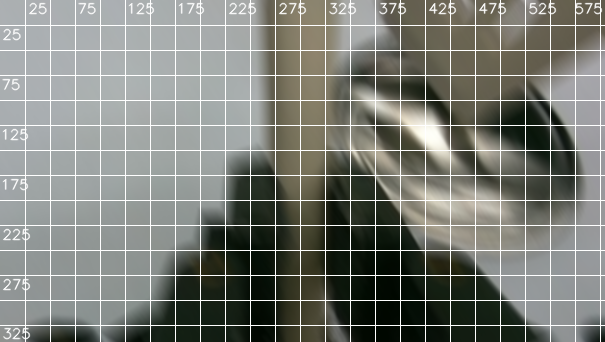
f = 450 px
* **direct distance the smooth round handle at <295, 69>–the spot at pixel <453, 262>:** 0.045 m
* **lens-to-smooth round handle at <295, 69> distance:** 0.089 m
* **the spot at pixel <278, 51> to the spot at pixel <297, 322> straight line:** 0.056 m
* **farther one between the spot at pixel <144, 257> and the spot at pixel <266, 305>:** The spot at pixel <144, 257>
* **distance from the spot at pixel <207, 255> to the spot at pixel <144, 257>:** 0.145 m
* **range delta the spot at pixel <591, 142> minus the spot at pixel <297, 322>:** 0.204 m
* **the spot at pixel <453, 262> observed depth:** 0.075 m
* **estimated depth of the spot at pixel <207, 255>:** 0.073 m
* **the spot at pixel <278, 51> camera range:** 0.089 m
